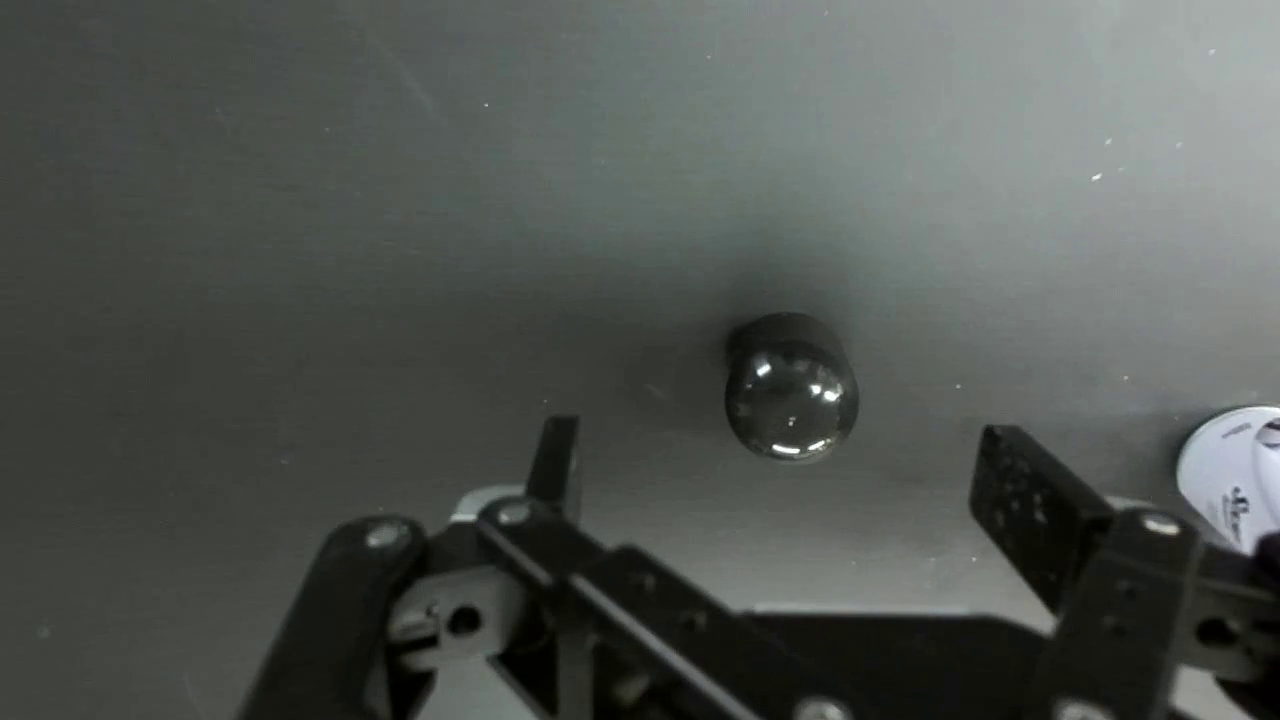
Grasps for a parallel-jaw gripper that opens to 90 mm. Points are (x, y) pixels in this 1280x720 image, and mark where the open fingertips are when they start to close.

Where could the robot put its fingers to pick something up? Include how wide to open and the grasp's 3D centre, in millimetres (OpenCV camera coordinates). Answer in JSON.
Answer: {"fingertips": [[701, 390], [877, 369]], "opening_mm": 70, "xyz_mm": [58, 7, 297]}

